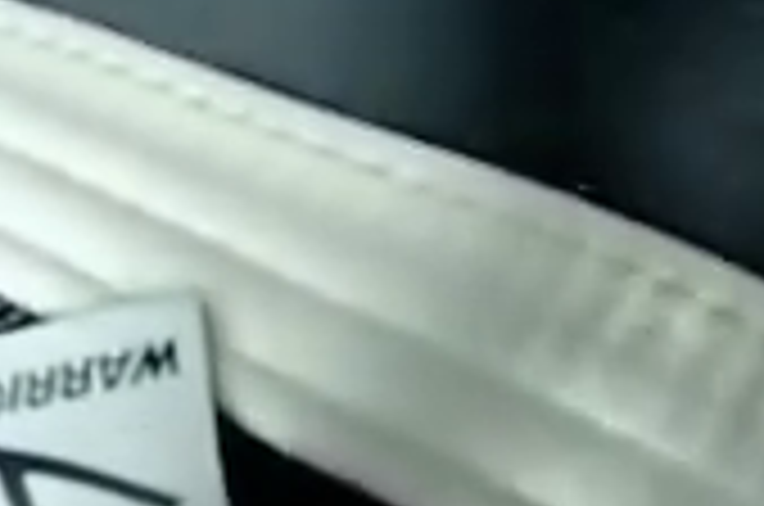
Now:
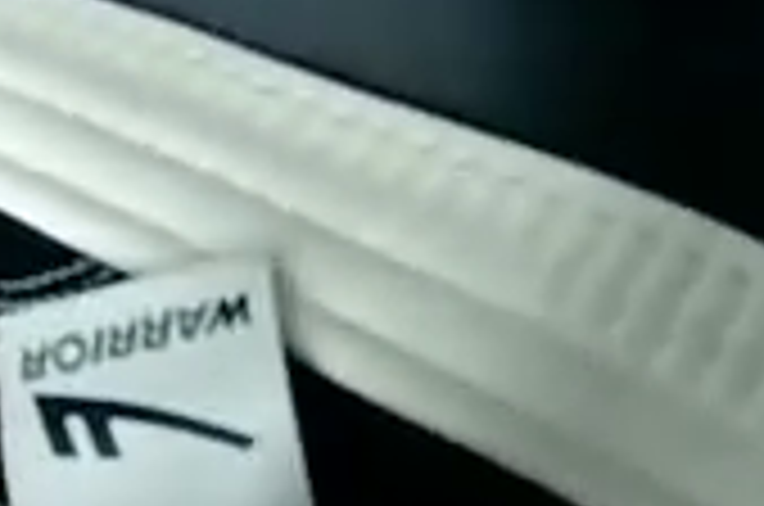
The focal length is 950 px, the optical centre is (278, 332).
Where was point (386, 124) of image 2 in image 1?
[327, 149]
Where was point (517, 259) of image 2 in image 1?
[472, 306]
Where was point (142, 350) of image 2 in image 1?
[61, 399]
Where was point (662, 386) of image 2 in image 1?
[630, 446]
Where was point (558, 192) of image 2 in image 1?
[518, 226]
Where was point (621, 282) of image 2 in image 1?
[587, 330]
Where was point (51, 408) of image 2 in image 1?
out of view
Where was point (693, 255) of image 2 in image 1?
[669, 298]
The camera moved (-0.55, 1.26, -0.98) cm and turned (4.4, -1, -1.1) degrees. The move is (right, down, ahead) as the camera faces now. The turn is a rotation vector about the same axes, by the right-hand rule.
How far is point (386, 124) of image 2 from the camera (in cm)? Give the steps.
Same point in image 1: (327, 149)
Lens distortion: small
Corrected for the turn = (327, 149) rotated by (-4.4, 1, 1.1) degrees = (346, 225)
Shift in y = 225 - 124 = 101 px
Pixels from centre = 225 - 332 = -107 px
Depth = (focal length · move down - pixels from centre · move ahead) / shift = (950 · 1.26 - (-107) · (-0.98)) / 101 = (1197 - 104.86) / 101 = 1092.14 / 101 = 10.8 cm
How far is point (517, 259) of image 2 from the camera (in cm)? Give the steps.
Same point in image 1: (472, 306)
Lens distortion: small
Corrected for the turn = (472, 306) rotated by (-4.4, 1, 1.1) degrees = (489, 383)
Shift in y = 383 - 259 = 124 px
Pixels from centre = 383 - 332 = 51 px
Depth = (focal length · move down - pixels from centre · move ahead) / shift = (950 · 1.26 - 51 · (-0.98)) / 124 = (1197 - (-49.98)) / 124 = 1246.98 / 124 = 10.1 cm
